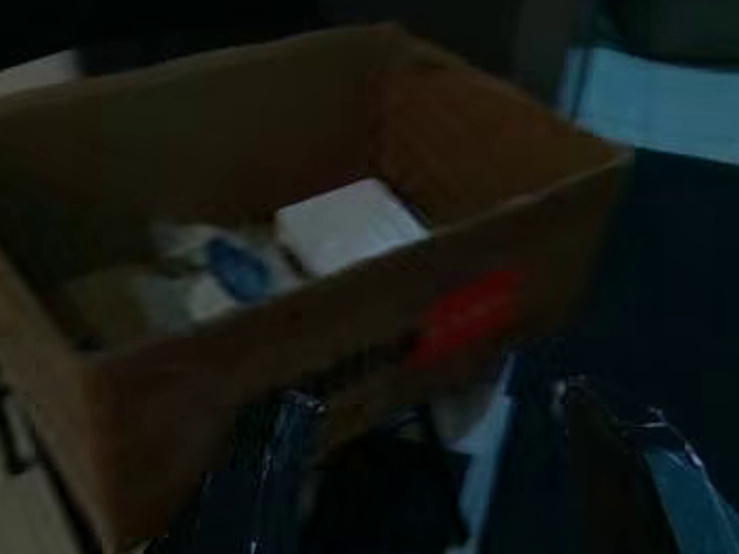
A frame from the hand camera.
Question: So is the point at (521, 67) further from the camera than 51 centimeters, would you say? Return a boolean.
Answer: True

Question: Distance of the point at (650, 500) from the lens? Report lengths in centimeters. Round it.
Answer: 8 centimeters.

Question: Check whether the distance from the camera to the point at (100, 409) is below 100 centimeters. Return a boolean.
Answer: True

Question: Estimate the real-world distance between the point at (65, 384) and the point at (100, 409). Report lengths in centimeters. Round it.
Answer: 3 centimeters.

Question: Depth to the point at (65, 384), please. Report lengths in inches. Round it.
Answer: 18 inches.

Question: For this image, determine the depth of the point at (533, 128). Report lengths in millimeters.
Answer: 748 millimeters.

